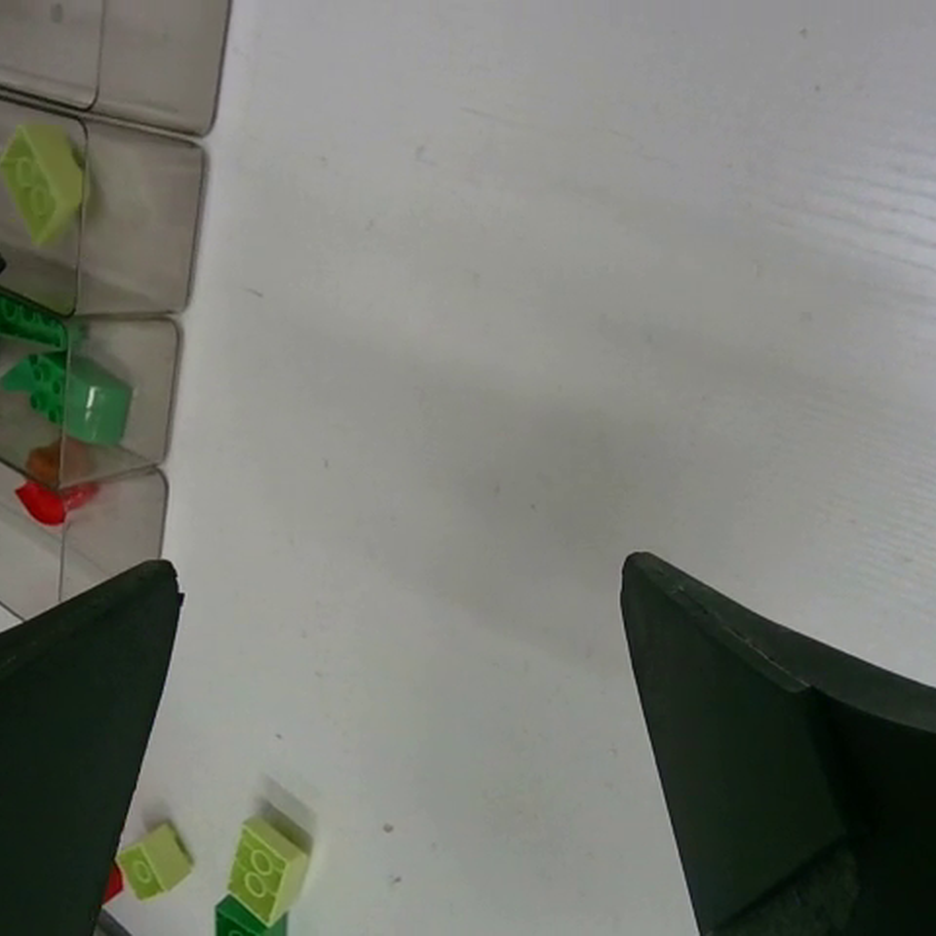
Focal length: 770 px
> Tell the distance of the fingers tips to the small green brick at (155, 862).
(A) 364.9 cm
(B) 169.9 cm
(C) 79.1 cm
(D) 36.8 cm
D
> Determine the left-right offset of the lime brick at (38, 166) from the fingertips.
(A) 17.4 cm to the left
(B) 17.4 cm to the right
A
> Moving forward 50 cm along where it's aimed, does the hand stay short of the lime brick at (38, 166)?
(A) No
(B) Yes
A
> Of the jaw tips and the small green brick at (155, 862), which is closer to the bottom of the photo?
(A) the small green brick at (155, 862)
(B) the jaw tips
A
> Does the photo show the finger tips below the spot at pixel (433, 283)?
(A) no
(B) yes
B
